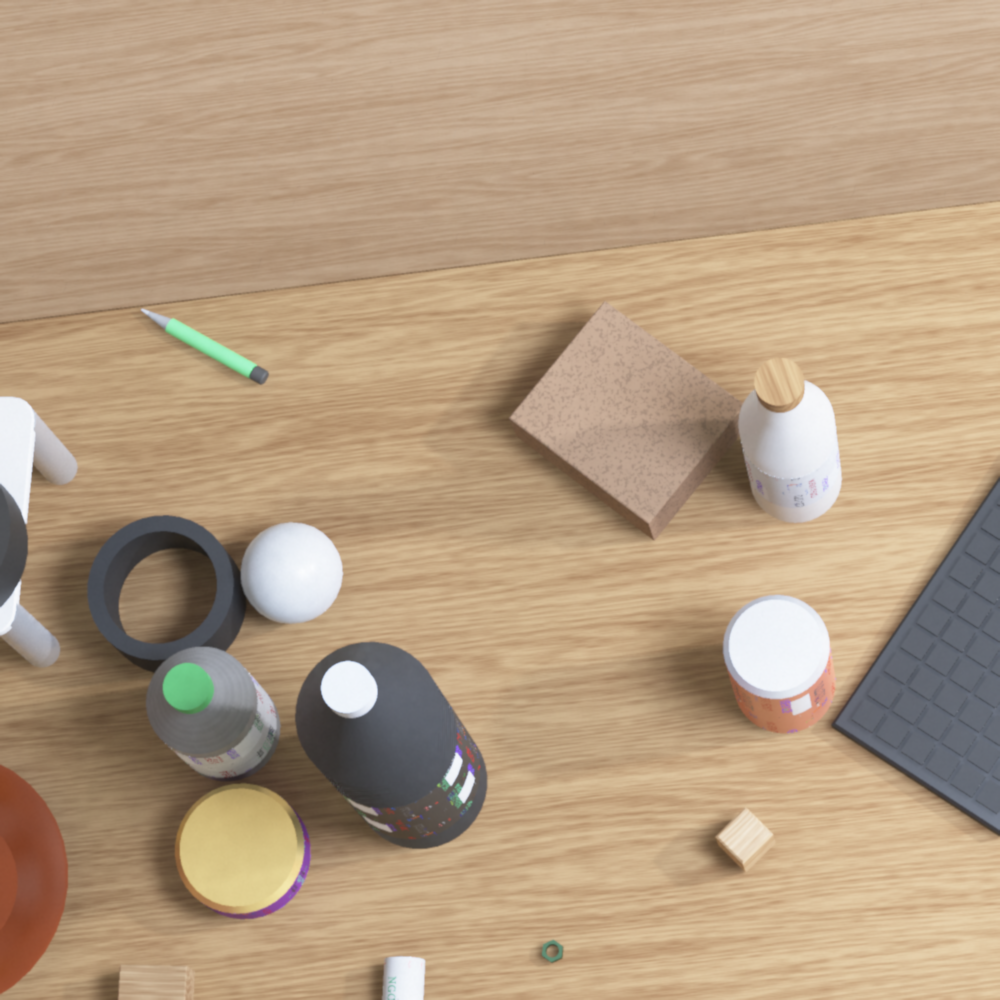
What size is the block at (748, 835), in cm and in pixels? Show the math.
Real span ≈ 2.9 cm
Endpoints: (729, 855), (761, 823)
Span in pixels = √((761 − 729)² + (855 − 823)²) = 45 px
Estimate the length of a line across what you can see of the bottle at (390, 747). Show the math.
Real span ≈ 8.6 cm
Endpoints: (339, 791), (446, 700)
Span in pixels = √((446 − 339)² + (791 − 700)²) = 140 px
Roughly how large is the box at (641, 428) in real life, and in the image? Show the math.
Real span ≈ 12.4 cm
Endpoints: (554, 362), (705, 477)
Span in pixels = √((705 − 554)² + (477 − 362)²) = 190 px
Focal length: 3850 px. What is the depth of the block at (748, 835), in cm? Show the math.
Depth = focal length × real span ÷ span in pixels = 3850 × 2.9 ÷ 45 = 248.1 cm
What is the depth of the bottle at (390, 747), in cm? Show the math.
Depth = focal length × real span ÷ span in pixels = 3850 × 8.6 ÷ 140 = 236.5 cm
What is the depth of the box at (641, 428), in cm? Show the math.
Depth = focal length × real span ÷ span in pixels = 3850 × 12.4 ÷ 190 = 251.3 cm
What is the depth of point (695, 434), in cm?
250.7
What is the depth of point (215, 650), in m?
2.455
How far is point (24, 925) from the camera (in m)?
2.517
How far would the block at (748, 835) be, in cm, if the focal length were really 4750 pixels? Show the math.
Depth = focal length × real span ÷ span in pixels = 4750 × 2.9 ÷ 45 = 306.1 cm
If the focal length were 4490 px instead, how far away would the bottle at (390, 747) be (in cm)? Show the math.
Depth = focal length × real span ÷ span in pixels = 4490 × 8.6 ÷ 140 = 275.8 cm
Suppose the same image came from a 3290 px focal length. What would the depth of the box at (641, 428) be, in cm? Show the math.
Depth = focal length × real span ÷ span in pixels = 3290 × 12.4 ÷ 190 = 214.7 cm
